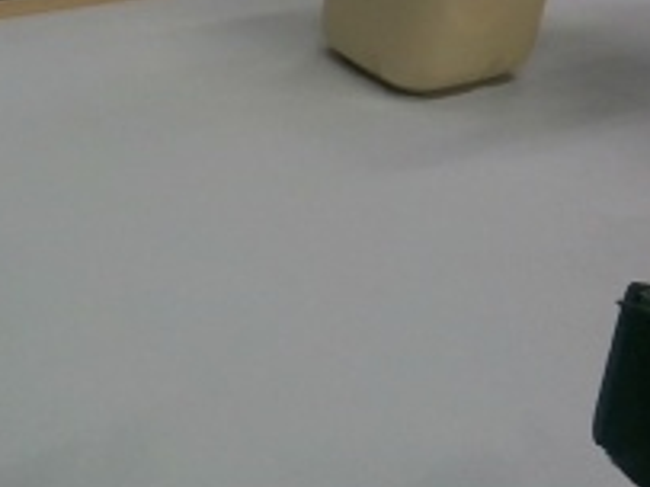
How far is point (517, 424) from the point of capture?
7.29 inches

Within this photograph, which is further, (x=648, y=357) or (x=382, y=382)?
(x=382, y=382)

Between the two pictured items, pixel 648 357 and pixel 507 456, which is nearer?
pixel 648 357

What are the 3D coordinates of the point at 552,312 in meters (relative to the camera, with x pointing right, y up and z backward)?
(0.066, -0.021, -0.223)

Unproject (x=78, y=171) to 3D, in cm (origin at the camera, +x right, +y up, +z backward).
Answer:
(-9.4, 2.8, -25.4)

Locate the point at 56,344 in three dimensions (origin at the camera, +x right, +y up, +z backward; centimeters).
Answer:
(-7.4, -2.8, -18.2)

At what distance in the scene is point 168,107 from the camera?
0.998 ft

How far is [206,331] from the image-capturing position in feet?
0.639

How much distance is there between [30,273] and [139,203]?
0.052 meters

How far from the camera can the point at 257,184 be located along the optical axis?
0.261 metres

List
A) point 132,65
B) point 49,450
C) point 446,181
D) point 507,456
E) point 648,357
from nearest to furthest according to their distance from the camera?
point 648,357, point 49,450, point 507,456, point 446,181, point 132,65

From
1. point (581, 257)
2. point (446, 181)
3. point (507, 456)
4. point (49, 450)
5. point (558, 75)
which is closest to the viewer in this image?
point (49, 450)

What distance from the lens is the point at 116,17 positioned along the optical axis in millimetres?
389

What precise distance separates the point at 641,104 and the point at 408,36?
11.6 cm

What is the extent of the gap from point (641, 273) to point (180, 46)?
0.239 m

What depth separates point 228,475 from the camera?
6.23 inches

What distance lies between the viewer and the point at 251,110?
31.0cm

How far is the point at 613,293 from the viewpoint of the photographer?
9.25 inches

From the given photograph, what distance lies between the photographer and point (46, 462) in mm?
152

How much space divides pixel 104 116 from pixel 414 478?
0.202 metres

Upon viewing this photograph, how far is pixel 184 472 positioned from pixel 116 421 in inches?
0.88

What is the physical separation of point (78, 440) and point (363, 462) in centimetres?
6.9
